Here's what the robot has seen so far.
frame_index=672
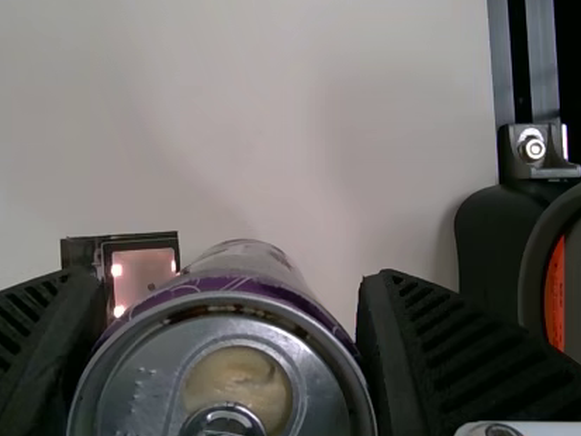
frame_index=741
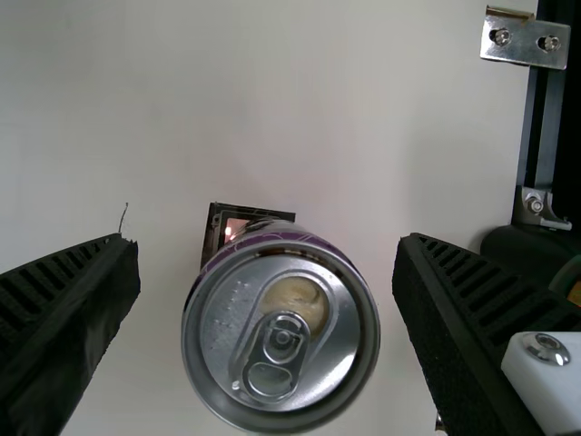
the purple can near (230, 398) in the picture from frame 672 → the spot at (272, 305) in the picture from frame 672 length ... 1.9 cm.
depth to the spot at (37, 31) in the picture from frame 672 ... 26.6 cm.
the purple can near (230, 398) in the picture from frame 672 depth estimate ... 9.9 cm.
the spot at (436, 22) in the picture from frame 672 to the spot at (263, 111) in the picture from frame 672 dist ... 9.6 cm.
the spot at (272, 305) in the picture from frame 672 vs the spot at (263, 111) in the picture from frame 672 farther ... The spot at (263, 111) in the picture from frame 672.
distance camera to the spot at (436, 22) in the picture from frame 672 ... 27.5 cm.
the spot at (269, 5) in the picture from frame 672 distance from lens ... 27.1 cm.
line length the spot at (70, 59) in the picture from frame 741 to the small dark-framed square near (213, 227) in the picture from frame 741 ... 14.4 cm.
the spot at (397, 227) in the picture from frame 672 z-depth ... 27.7 cm.
